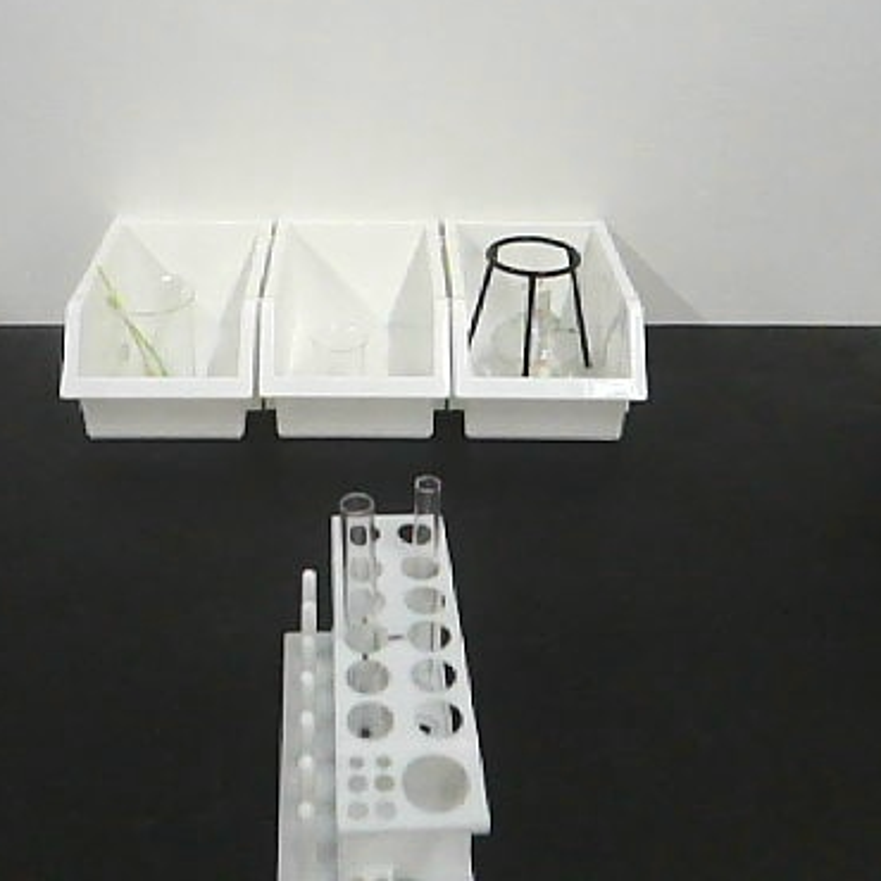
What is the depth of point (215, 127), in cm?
107.2
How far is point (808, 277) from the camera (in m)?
1.140
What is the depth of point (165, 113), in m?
1.069
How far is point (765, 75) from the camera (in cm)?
105.7
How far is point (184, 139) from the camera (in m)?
1.077
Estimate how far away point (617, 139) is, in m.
1.075
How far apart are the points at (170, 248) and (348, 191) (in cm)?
17.7
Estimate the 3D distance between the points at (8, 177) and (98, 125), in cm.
10.3
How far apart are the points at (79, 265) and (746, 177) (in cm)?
63.4
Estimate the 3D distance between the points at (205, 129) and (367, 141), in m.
0.149
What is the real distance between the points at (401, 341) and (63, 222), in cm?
34.0
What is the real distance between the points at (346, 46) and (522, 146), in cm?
18.5
